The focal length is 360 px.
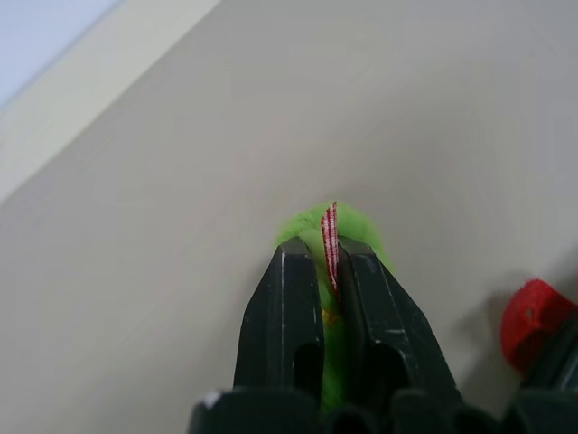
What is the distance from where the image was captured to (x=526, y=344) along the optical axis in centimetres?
10.1

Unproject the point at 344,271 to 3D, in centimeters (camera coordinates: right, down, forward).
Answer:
(1.3, 1.2, 8.0)

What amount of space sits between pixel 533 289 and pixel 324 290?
68 mm

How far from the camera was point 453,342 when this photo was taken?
11.2 cm

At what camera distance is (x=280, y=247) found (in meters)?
0.08

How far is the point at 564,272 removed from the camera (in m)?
0.11

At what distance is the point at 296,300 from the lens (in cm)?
6.7

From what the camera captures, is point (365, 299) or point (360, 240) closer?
point (365, 299)

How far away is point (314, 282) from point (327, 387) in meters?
0.02

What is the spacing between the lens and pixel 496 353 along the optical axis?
0.348 ft

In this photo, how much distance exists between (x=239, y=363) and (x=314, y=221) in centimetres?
5.6

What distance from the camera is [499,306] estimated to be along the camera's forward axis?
0.367ft

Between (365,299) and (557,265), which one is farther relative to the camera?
(557,265)

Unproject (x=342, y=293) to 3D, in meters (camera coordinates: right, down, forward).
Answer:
(0.012, 0.017, 0.079)

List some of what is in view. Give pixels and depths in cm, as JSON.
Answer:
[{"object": "small green tag", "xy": [302, 225], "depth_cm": 11.0}]

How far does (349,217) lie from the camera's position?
0.11 metres

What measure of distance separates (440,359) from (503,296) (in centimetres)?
6.6
